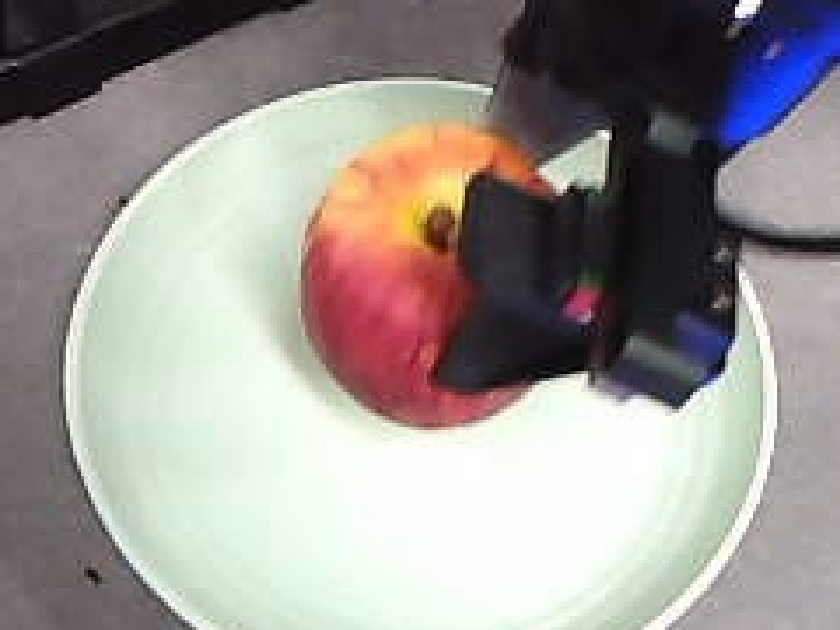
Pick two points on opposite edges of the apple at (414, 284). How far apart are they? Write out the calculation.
Actual size ≈ 8.0 cm
Opposite edges: (397, 418), (435, 123)
Apparent size = √((435 - 397)² + (418 - 123)²) = 297 px
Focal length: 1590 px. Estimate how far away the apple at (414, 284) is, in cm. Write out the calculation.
Distance from the camera = focal length · actual size / apparent size = 1590 · 8.0 / 297 = 42.8 cm
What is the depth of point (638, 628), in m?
0.427
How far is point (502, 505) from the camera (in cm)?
45.1
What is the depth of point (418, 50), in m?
0.531
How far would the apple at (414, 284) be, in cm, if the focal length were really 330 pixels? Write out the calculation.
Distance from the camera = focal length · actual size / apparent size = 330 · 8.0 / 297 = 8.9 cm
